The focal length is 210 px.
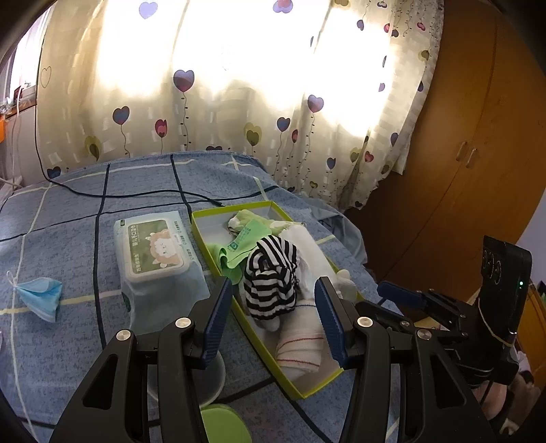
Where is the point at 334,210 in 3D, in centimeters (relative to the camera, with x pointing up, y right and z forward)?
(6.9, 24.3, 78.4)

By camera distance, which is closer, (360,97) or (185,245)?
(185,245)

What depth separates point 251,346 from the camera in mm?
206

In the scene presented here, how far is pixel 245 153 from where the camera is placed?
648mm

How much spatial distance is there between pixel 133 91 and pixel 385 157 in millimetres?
918

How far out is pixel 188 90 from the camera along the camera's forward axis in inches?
16.98

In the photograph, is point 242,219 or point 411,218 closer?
point 242,219

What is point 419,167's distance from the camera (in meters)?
0.73

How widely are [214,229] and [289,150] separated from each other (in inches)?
18.93

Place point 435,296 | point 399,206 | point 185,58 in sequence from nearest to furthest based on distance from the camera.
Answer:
point 435,296 → point 185,58 → point 399,206

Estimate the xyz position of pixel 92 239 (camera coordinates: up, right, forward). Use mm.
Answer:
(-16, -270, 231)

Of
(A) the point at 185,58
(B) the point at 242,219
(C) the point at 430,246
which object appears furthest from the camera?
(C) the point at 430,246

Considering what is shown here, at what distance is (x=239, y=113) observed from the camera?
21.11 inches

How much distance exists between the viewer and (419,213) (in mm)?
771

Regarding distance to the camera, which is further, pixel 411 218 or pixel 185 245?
pixel 411 218

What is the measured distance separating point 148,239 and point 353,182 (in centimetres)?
92.5

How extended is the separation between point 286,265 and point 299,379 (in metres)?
0.13

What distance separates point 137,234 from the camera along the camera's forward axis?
196 mm

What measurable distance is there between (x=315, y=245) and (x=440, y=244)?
81.4cm

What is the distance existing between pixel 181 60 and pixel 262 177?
0.39m

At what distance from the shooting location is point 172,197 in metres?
0.36

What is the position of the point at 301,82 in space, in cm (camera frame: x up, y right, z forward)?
(46.5, 9.6, 54.6)

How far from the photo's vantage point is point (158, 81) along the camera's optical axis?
1.192ft
